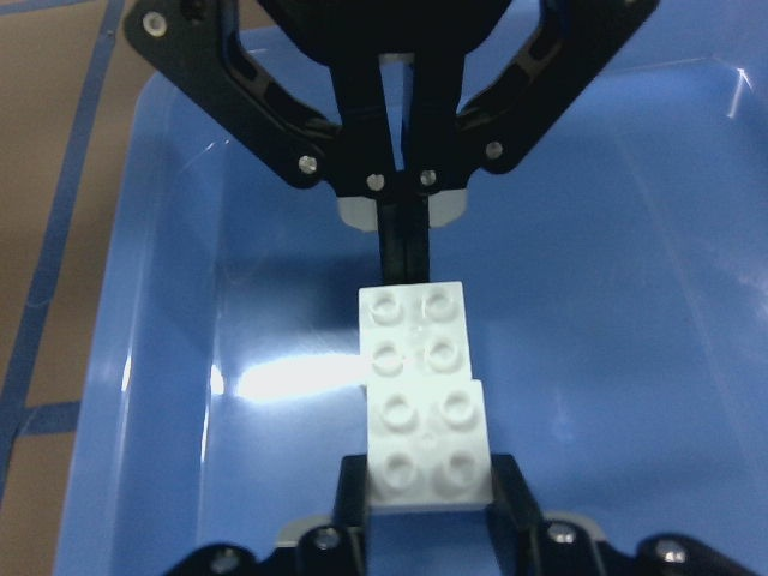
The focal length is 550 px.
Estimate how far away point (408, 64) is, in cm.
13.6
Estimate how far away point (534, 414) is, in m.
0.167
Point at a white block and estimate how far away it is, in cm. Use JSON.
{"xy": [427, 431], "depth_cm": 14.6}
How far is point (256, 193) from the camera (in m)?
0.221
